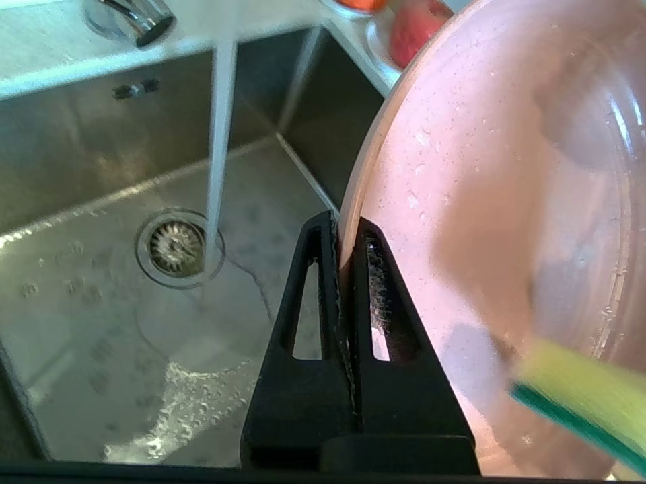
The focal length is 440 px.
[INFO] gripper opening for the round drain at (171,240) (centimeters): 8.4
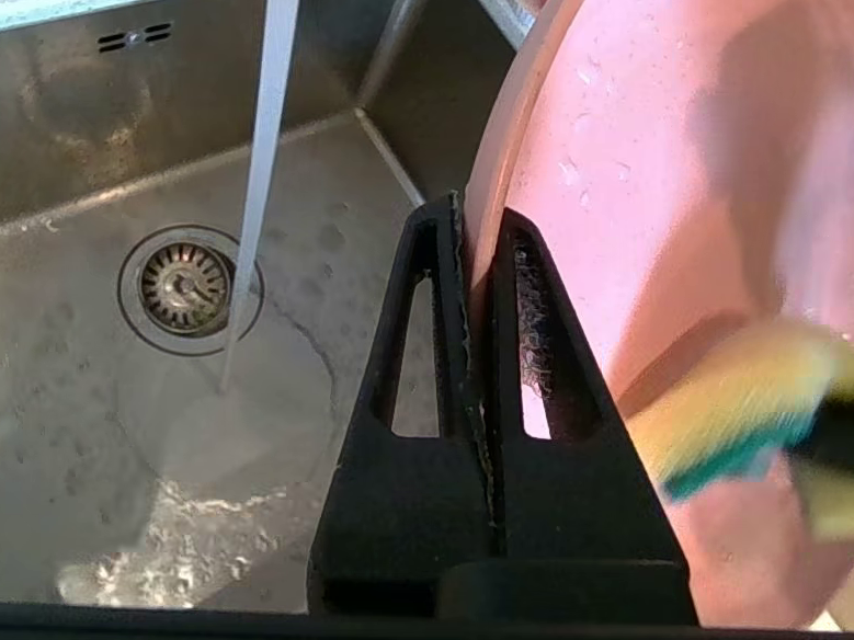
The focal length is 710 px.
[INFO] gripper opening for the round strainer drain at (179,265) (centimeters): 8.8
